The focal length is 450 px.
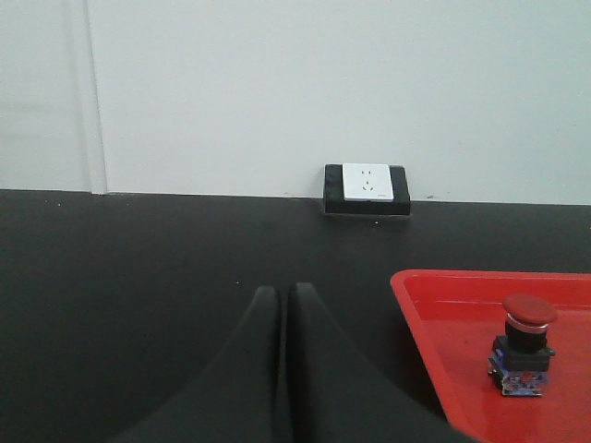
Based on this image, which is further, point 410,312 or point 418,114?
point 418,114

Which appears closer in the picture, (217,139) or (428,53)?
(428,53)

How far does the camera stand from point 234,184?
0.881 metres

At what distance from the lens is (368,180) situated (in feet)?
2.671

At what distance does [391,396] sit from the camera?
71 mm

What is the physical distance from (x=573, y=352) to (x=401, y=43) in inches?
21.77

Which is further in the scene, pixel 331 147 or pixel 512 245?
pixel 331 147

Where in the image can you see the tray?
(416,305)

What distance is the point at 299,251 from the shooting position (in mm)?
644

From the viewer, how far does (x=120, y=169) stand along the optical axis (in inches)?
34.55

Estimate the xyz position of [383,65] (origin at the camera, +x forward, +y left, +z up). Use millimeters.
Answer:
(803, -167, 240)

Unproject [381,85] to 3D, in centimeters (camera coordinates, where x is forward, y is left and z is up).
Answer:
(81.5, -16.7, 20.7)

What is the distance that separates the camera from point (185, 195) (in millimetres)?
884

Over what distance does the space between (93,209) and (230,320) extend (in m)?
0.441

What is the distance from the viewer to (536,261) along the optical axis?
630 millimetres

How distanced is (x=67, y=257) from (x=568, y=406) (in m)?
0.576

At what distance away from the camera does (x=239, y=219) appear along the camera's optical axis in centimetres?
76.4

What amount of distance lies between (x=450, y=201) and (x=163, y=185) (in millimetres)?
550
